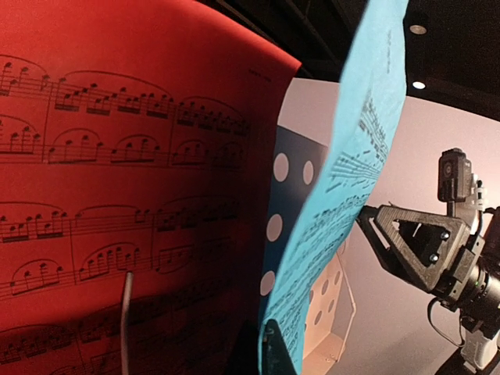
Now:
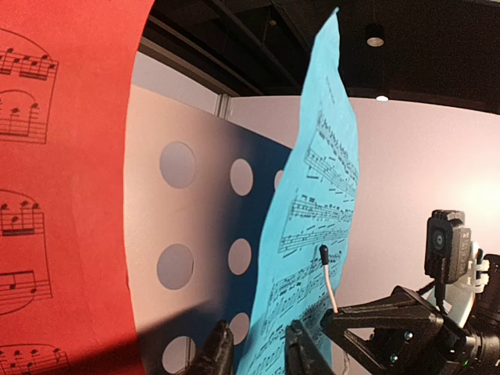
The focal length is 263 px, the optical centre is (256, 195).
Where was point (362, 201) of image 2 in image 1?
[389, 188]
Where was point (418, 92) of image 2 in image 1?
[455, 84]
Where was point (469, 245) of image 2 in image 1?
moved
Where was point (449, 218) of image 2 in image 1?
moved
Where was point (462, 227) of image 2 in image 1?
moved
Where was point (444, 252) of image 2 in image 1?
moved
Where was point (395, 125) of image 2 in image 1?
[427, 124]
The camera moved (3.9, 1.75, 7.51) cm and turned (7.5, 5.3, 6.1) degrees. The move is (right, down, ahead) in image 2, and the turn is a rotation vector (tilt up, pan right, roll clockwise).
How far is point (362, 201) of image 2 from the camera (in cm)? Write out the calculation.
Same point in image 1: (389, 188)
Lens distortion: too large to triangulate
Depth ≈ 58.4 cm
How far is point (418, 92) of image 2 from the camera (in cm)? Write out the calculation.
Same point in image 1: (455, 84)
Lens distortion: too large to triangulate
Depth ≈ 255.3 cm
